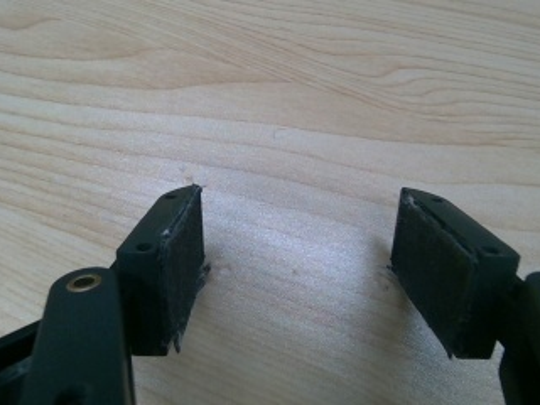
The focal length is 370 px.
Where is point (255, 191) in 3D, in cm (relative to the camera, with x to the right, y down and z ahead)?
(-0.5, -0.4, 12.0)

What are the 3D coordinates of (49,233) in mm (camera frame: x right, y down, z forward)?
(-67, 10, 111)

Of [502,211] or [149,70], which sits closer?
[502,211]

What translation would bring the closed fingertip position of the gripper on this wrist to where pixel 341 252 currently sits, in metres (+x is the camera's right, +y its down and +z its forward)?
(0.013, 0.008, -0.003)

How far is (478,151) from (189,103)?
4.17 inches

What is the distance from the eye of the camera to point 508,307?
0.213 feet

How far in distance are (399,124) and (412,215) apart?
0.061 m

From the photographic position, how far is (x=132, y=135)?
0.130m

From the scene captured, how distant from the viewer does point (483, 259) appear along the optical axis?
0.063m

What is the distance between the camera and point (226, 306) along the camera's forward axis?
101 millimetres

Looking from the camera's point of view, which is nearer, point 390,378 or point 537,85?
point 390,378

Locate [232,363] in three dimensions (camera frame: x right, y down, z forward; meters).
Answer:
(-0.010, 0.041, 0.094)

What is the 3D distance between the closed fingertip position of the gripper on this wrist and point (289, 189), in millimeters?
13

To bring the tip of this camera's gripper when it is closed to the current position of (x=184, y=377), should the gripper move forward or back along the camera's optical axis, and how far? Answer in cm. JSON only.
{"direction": "back", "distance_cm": 2.0}

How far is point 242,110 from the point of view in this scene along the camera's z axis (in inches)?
5.37

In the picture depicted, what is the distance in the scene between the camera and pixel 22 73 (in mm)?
145

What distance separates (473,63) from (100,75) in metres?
0.152

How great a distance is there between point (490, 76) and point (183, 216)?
0.139 metres

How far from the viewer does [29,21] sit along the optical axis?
160mm

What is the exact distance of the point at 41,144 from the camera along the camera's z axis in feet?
0.419

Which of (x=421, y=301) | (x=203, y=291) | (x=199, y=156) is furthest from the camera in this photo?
(x=199, y=156)

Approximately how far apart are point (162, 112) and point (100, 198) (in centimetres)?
4.0

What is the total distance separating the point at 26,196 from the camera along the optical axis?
0.117 m

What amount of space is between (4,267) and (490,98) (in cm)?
17.7

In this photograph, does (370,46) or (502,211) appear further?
(370,46)

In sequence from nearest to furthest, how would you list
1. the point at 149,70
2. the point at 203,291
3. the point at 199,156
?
the point at 203,291 → the point at 199,156 → the point at 149,70

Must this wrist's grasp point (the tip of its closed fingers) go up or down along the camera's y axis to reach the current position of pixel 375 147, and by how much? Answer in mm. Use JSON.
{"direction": "up", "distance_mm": 26}
